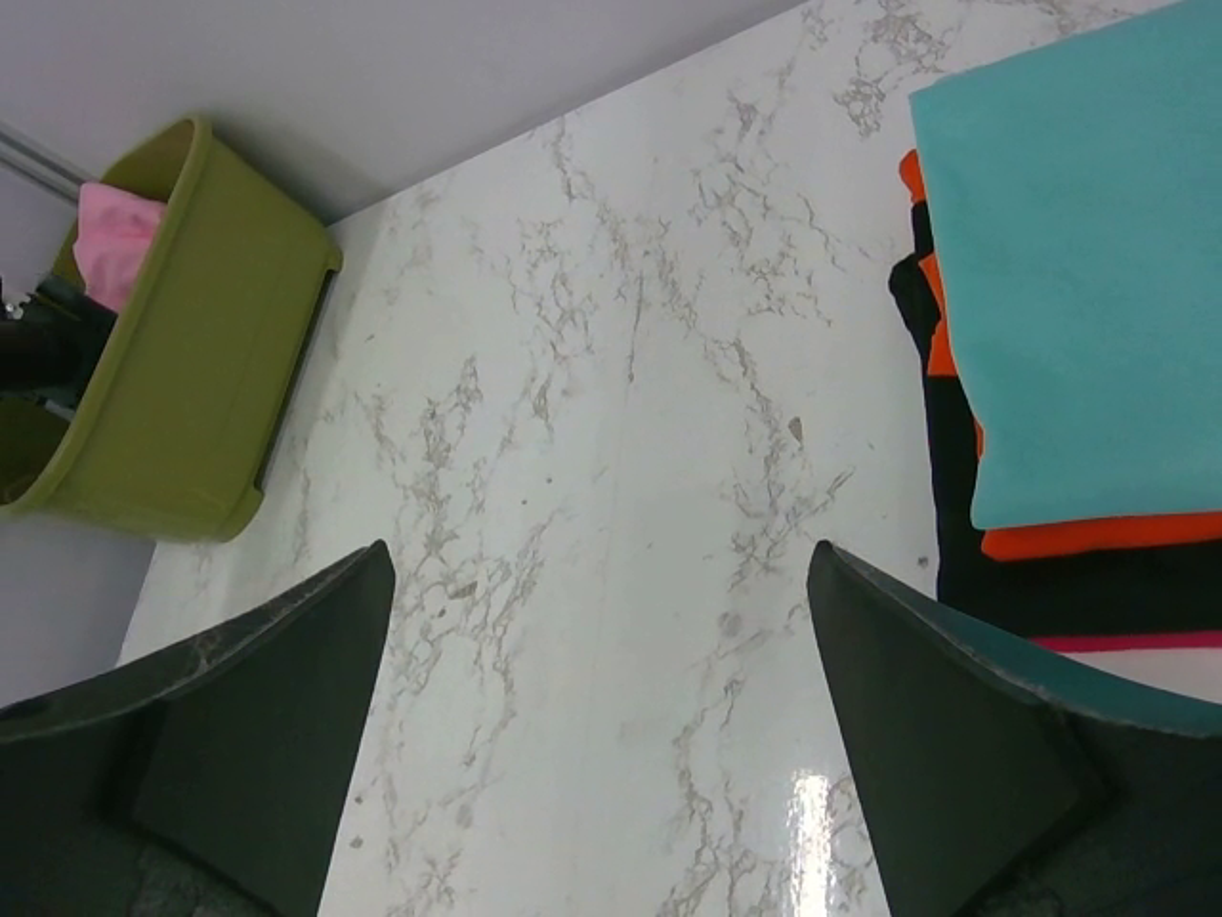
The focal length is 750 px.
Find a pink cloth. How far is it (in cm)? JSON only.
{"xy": [117, 220], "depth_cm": 75.0}
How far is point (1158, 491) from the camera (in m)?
0.219
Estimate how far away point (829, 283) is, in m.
0.409
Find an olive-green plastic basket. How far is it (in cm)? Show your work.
Position in the image: (163, 447)
Endpoints: (106, 524), (232, 151)
Size in the image = √((232 − 106)² + (524 − 151)²) = 394 px
Physical size ≈ 33.4 cm
Depth = focal length × physical size ÷ size in the image = 750 × 33.4 ÷ 394 = 63.6 cm
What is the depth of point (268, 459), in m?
0.697
